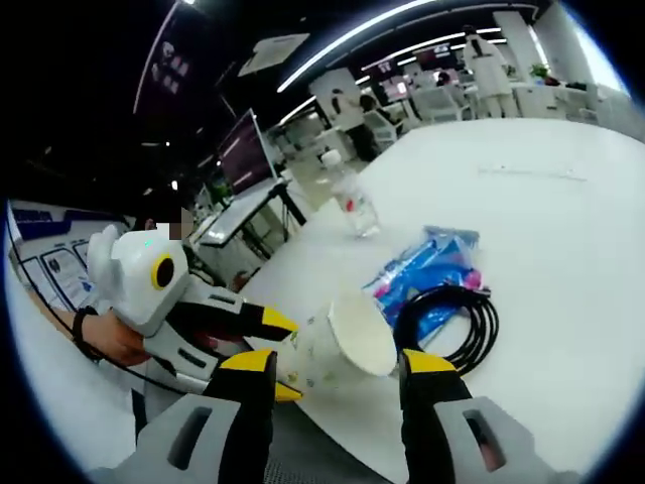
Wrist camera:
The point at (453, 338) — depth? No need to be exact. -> approximately 19 centimeters
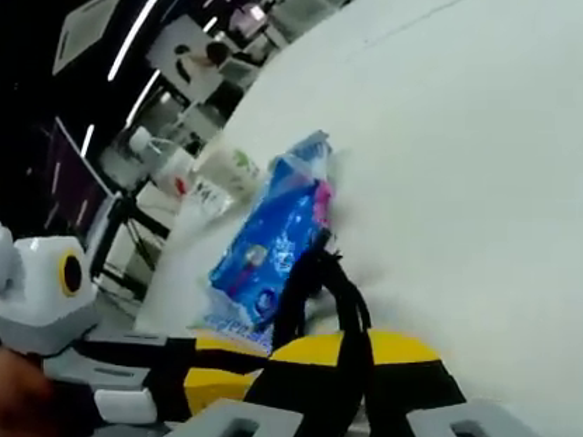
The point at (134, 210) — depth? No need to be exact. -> approximately 74 centimeters
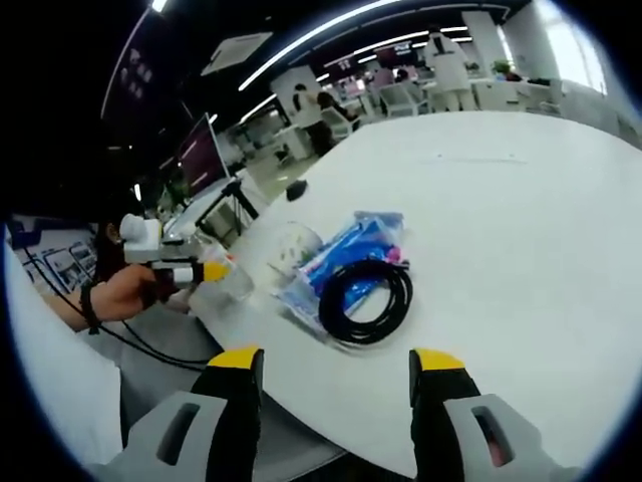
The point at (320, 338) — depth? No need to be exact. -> approximately 25 centimeters
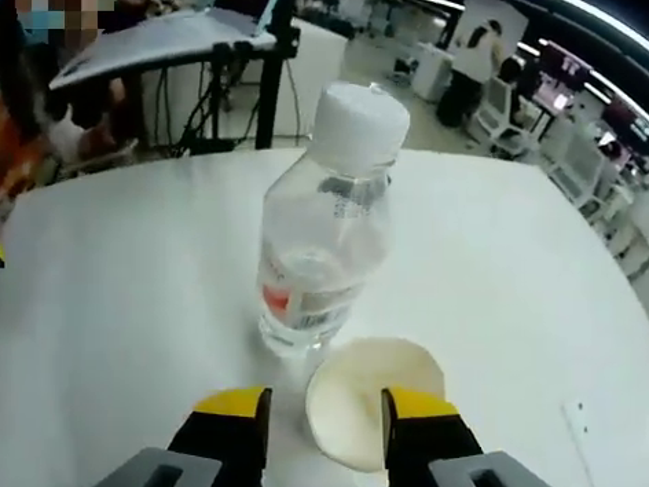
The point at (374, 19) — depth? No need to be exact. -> approximately 342 centimeters
